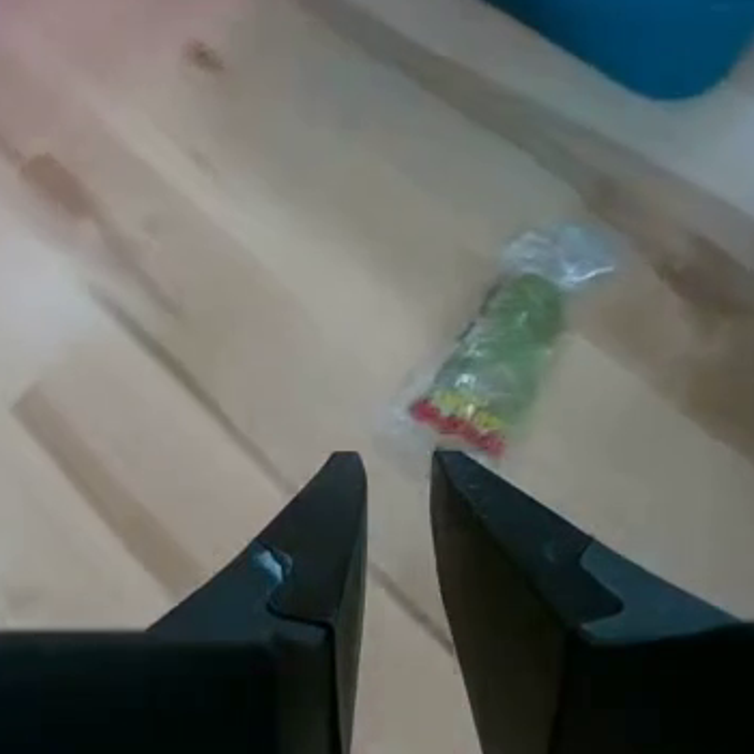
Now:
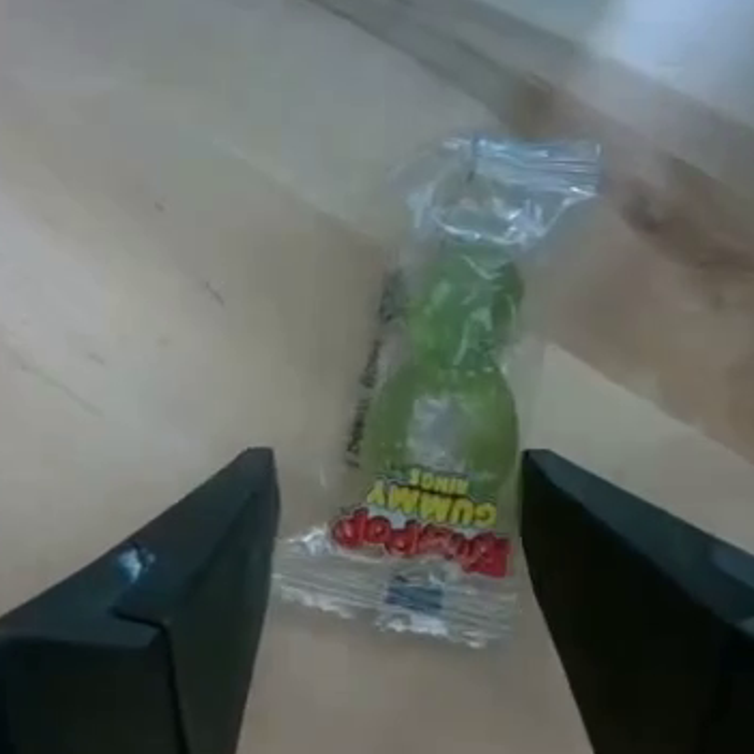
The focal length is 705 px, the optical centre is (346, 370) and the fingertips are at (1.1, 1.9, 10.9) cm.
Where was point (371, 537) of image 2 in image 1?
[429, 416]
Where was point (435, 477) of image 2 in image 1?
[472, 395]
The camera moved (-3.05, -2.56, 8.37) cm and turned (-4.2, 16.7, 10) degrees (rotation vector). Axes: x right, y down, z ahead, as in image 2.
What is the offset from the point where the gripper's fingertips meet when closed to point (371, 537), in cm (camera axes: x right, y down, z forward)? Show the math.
Same point in image 1: (429, 416)
Lens distortion: small
Corrected for the turn = (429, 416) rotated by (4.2, -16.7, -10) degrees = (225, 367)
Parallax in y = 367 - 537 = -170 px
Pixels from centre = 367 - 370 = -3 px
Depth = (focal length * move down - pixels from centre * move ahead) / parallax = (705 * (-2.56) - (-3) * 8.37) / (-170) = (-1804.8 - (-25.11)) / (-170) = -1779.69 / (-170) = 10.5 cm
Right of the camera = (x - centre x) * depth / focal length = (371 - 346) * 10.5 / 705 = 0.4 cm
Down from the camera = (y - centre y) * depth / focal length = (537 - 370) * 10.5 / 705 = 2.5 cm
From the fingertips = (right, down, depth) - fingertips = (0.4, 2.5, 10.5) - (1.1, 1.9, 10.9) = (-0.7, 0.6, -0.4) cm
Would closing now pinch that exact spot? yes
